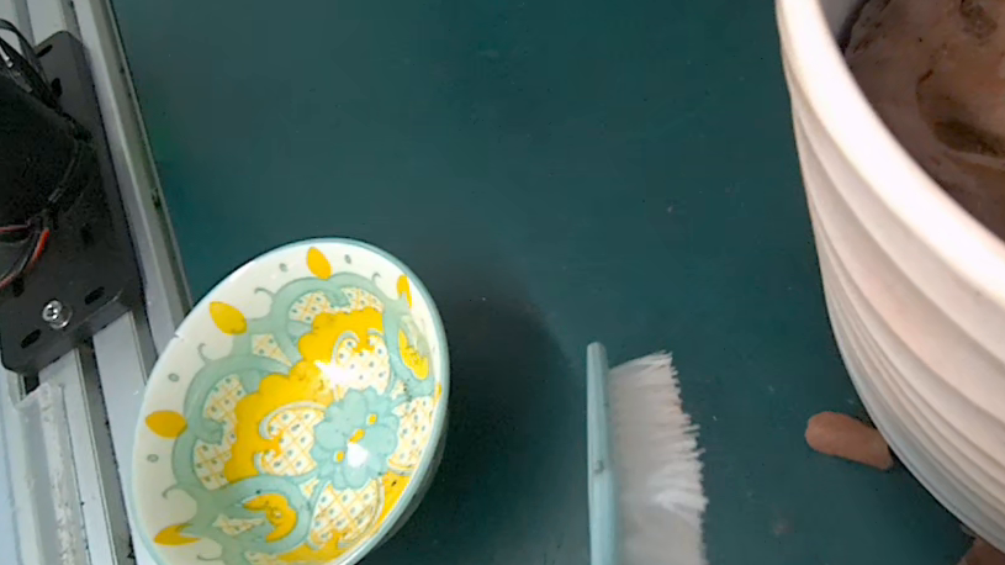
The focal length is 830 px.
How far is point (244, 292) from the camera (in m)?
0.317
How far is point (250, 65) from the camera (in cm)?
45.4
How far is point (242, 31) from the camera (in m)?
0.469
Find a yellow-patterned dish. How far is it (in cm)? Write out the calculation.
Pixel: (300, 386)
Opposite edges: (190, 313), (387, 533)
Size in pixels = sqrt((387 - 190)^2 + (533 - 313)^2) = 295 px
Physical size ≈ 10.9 cm
Depth = focal length * physical size / size in pixels = 830 * 10.9 / 295 = 30.7 cm
